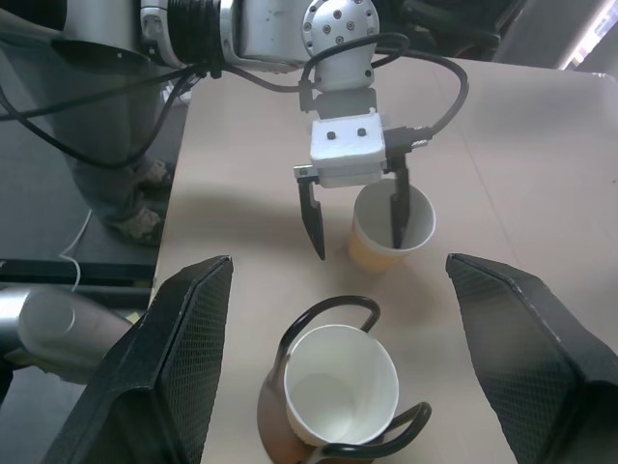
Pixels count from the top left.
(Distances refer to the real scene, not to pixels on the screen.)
The segment joining point column 171, row 283 and point column 388, row 406 has a length of 205 mm.
Compared with point column 336, row 347, point column 133, row 240 is farther from the lens by 836 mm.
From the lens, point column 171, row 283 is about 79 mm away.
Between point column 96, row 317 and point column 205, row 18, the one more in the foreground is point column 205, row 18.
In the comparison between point column 240, row 19 and point column 388, row 406, the closer to the camera is point column 388, row 406.
A string stretched from point column 133, row 240 to point column 205, row 18 would measure 962 mm.
